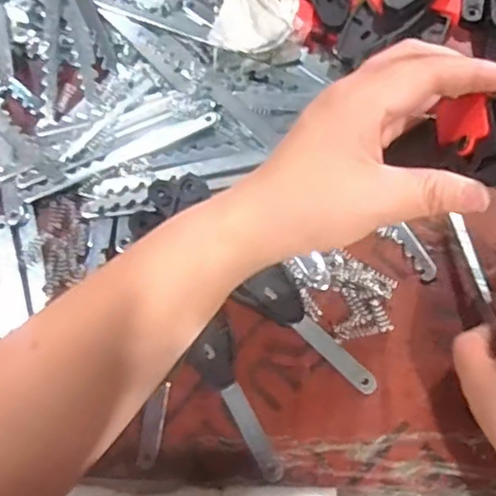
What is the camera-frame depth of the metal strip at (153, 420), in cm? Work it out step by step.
Edge pixels: (162, 383), (147, 470)
Actual size across the line of sight ≈ 5.4 cm
Size in pixels = √((162 − 147)² + (470 − 383)²) = 88 px
Focal length ≈ 620 px
Distance = focal length × actual size / size in pixels = 620 × 5.4 / 88 = 38.0 cm
